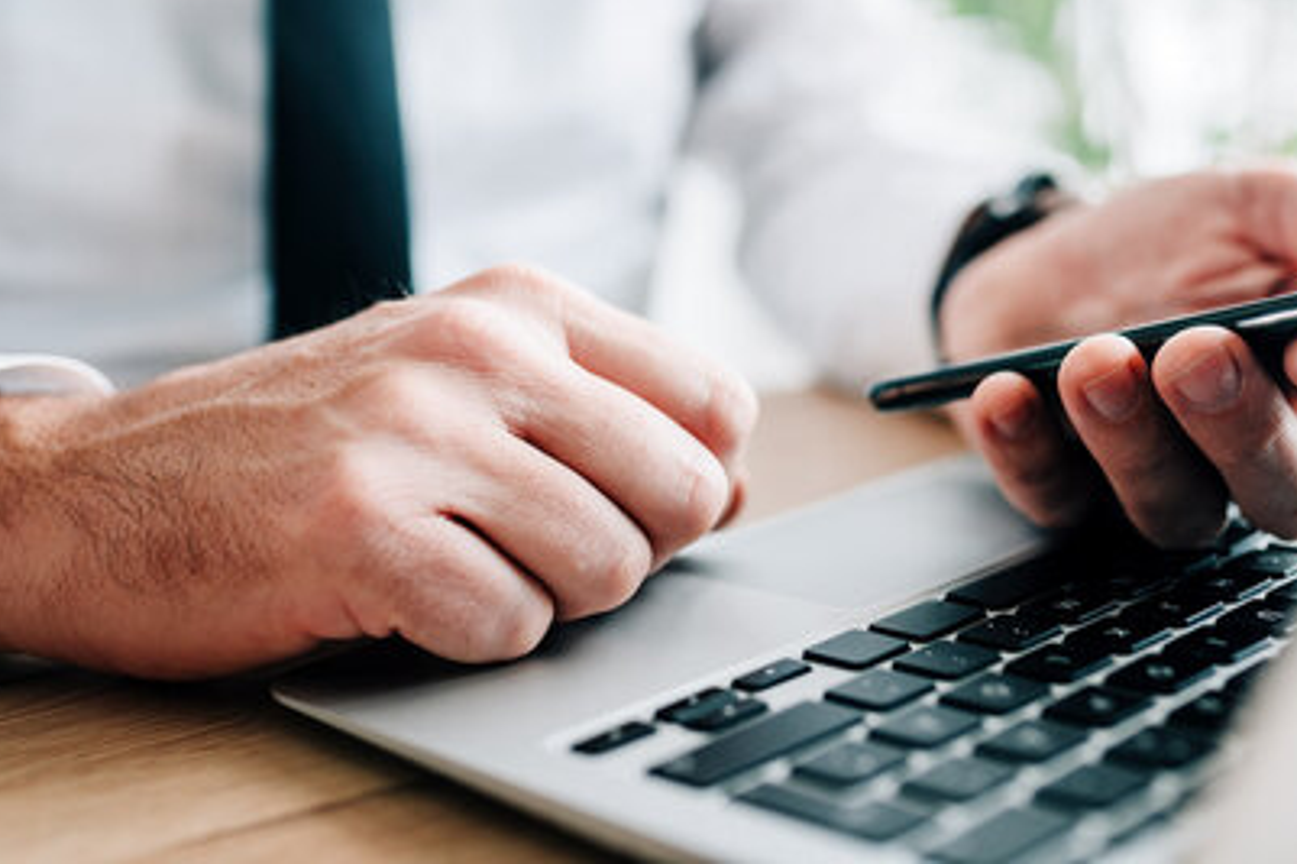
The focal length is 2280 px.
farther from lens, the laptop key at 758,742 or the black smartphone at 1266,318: black smartphone
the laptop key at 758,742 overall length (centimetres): 3.6
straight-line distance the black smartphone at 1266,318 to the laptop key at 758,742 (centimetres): 15.7
